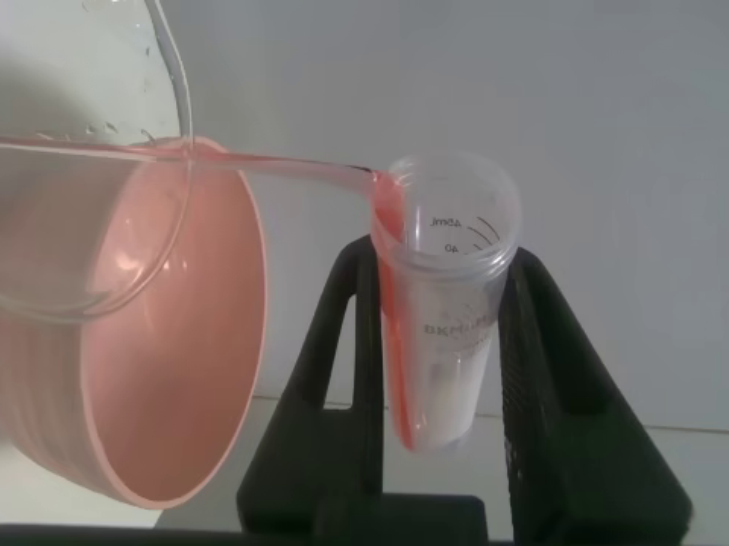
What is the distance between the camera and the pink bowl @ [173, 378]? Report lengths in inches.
10.2 in

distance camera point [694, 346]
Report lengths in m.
0.332 m

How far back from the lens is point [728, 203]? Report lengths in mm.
281 mm

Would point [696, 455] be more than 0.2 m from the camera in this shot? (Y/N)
Y

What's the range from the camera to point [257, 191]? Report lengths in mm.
328 mm

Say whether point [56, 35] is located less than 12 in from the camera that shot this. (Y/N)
Y

